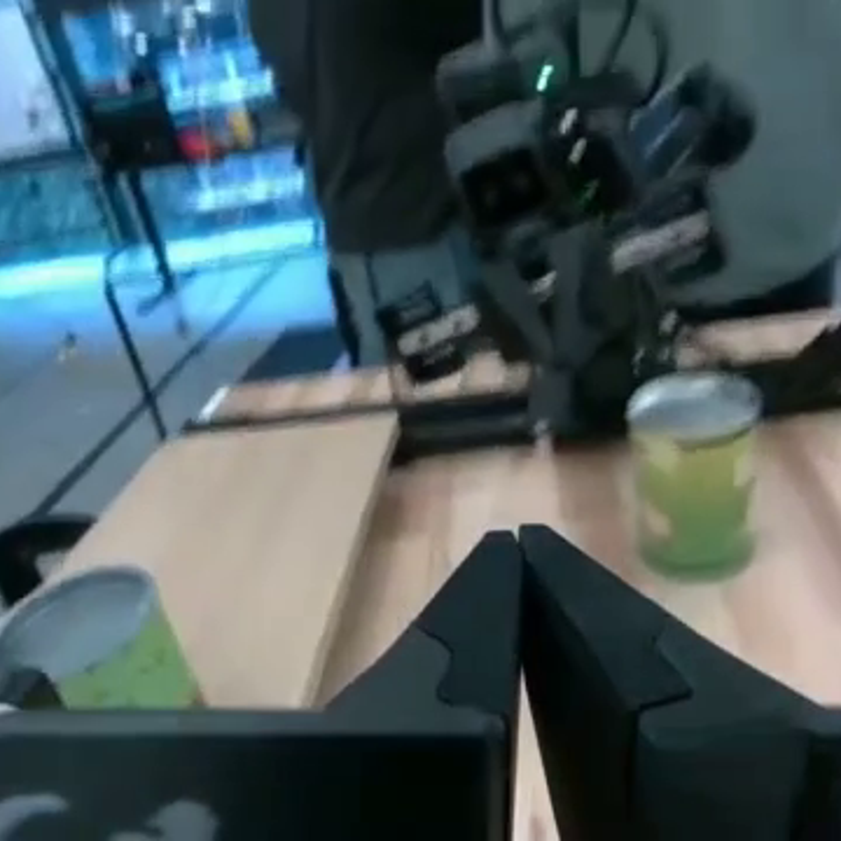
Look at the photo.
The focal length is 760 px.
Q: To grasp the yellow-green can located at <694, 475>, what opening width is needed (centimetres)? Digits only.
A: 6.2
Q: Estimate depth: the yellow-green can located at <694, 475>. Report lengths in centimetres. Digits only.
A: 39.7
Q: The yellow-green can located at <694, 475> — how long is it (centimetres)? Digits only.
A: 11.6
